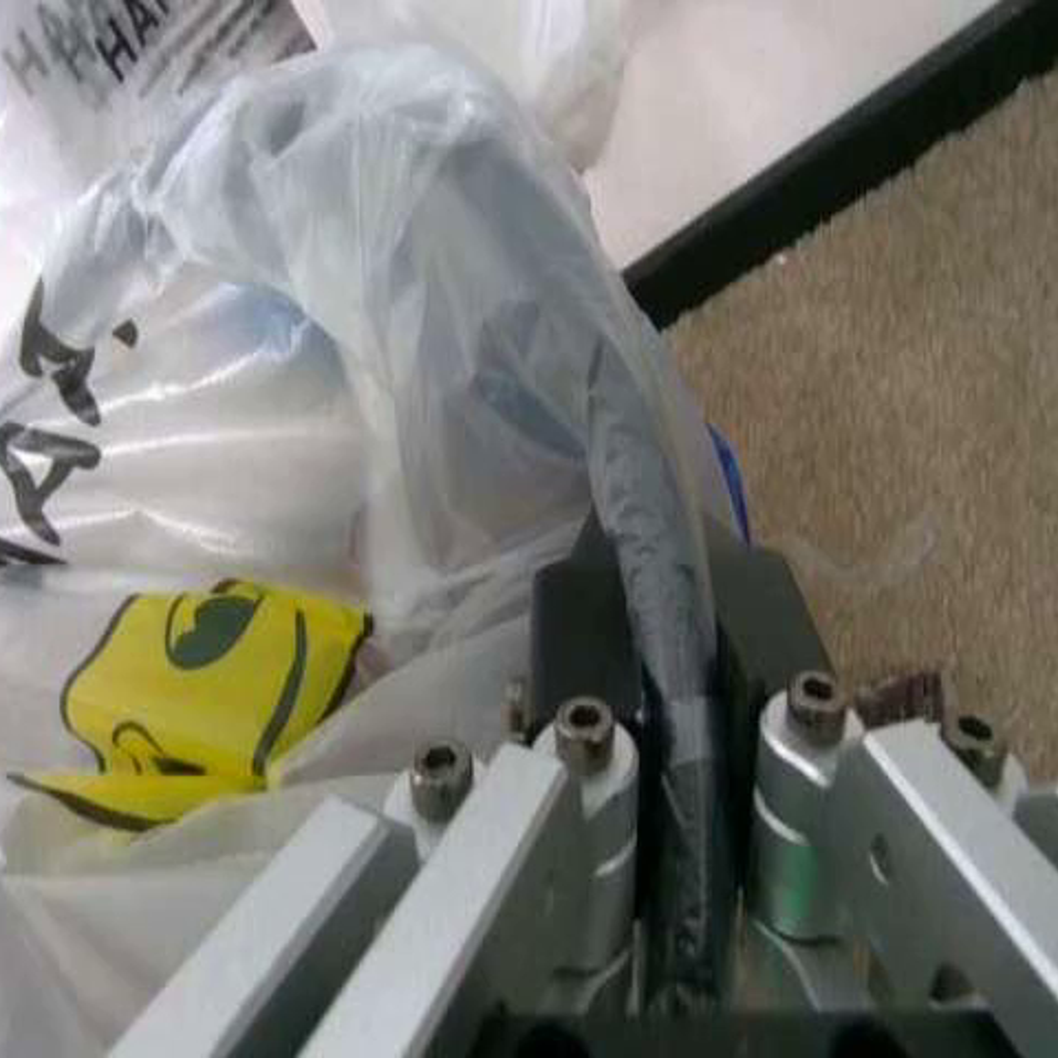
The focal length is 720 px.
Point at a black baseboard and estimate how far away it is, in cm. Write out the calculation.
Pixel: (1039, 45)
Endpoints: (860, 101), (905, 169)
Size in pixels = √((905 - 860)² + (169 - 101)²) = 82 px
Physical size ≈ 4.6 cm
Distance from the camera = focal length × physical size / size in pixels = 720 × 4.6 / 82 = 40.4 cm
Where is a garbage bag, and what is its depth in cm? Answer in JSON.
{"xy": [329, 373], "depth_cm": 16.1}
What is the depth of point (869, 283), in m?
0.425
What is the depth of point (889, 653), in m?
0.363
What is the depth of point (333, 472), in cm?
16.0
